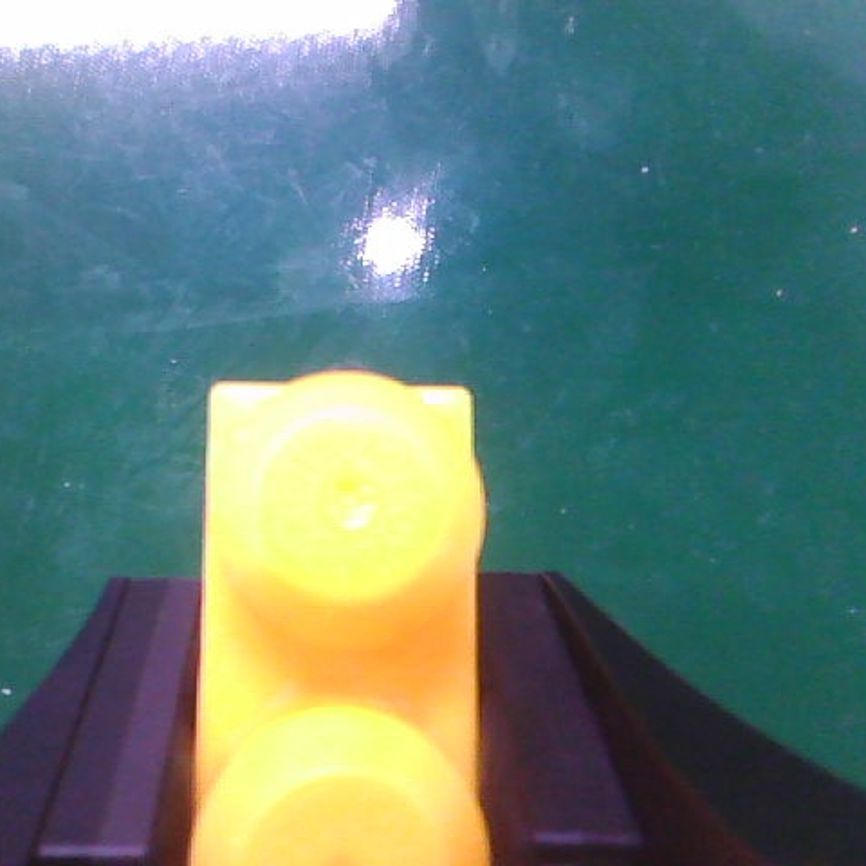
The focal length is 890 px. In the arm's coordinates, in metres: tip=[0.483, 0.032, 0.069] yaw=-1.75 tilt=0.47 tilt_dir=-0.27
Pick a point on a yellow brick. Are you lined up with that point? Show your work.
Yellow brick: pixel (341, 596)
Going straight down, the gripper lands at: (334, 628)
Gap right in the picture ≈ -0.001 m
Gap up in the picture ≈ 0.008 m
Picture right, in the arm's axes = (cos(yaw), sin(yaw)) = (cos(-1.75), sin(-1.75)) = (-0.178, -0.984)
Picture up, in the arm's axes = (-sin(yaw), cos(yaw)) = (0.984, -0.178)
Move = gap right × picture right + gap up × picture up = -0.001 × (-0.178, -0.984) + 0.008 × (0.984, -0.178) = (0.008, 0.000) m
Goal = tip + move = (0.483, 0.032) + (0.008, 0.000) = (0.491, 0.032) m
Length of the move = √(0.008² + 0.000²) = 0.008 m
Lined up (within 0.02 m)? 0.008 < 0.02, so yes
